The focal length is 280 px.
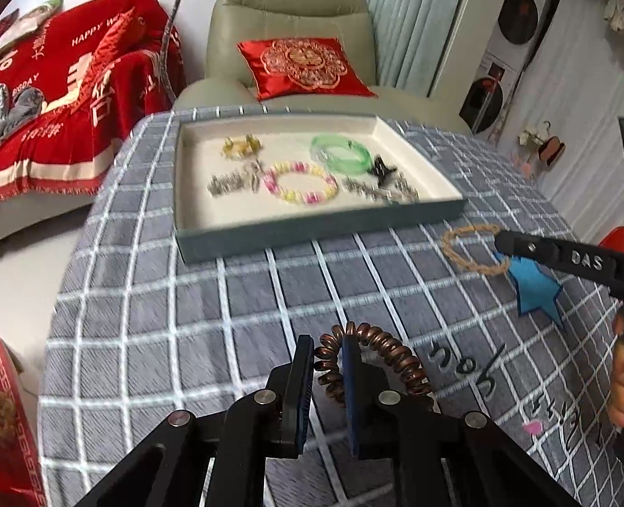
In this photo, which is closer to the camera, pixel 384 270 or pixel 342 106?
pixel 384 270

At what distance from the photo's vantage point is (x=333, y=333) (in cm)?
13.3

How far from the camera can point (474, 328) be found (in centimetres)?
19.6

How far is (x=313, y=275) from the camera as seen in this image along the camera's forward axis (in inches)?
8.24

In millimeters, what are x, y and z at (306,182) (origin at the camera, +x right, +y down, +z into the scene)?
(-6, -73, 282)

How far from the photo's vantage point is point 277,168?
0.937ft

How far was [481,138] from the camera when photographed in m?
1.813

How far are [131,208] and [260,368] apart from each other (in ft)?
0.651

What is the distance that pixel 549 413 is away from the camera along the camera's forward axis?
0.142 m

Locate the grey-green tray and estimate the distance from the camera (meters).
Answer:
(317, 229), 0.221 meters

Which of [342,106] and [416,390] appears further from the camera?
[342,106]

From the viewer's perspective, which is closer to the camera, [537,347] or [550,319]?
[537,347]

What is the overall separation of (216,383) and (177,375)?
27 mm

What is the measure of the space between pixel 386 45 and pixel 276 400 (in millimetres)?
1515

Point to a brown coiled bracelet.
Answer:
[391,356]

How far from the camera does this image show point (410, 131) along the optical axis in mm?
462

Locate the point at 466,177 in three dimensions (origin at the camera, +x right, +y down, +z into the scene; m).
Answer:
(0.239, -0.123, 0.377)

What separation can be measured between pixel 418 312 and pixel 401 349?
0.312ft

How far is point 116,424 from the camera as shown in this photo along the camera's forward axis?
0.114 meters
